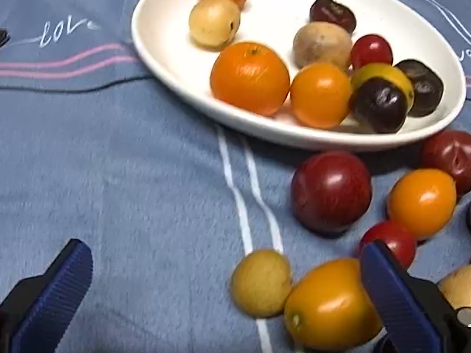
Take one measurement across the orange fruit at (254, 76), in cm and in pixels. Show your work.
Real span ≈ 4.3 cm
Edge pixels: (214, 62), (289, 89)
Span in pixels = √((289 - 214)² + (89 - 62)²) = 80 px
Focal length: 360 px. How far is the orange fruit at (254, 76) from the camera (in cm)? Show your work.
Depth = focal length × real span / span in pixels = 360 × 4.3 / 80 = 19.4 cm
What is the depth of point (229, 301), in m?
0.140
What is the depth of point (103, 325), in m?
0.126
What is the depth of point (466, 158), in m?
0.166
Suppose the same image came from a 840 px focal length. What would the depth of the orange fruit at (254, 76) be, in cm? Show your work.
Depth = focal length × real span / span in pixels = 840 × 4.3 / 80 = 45.1 cm
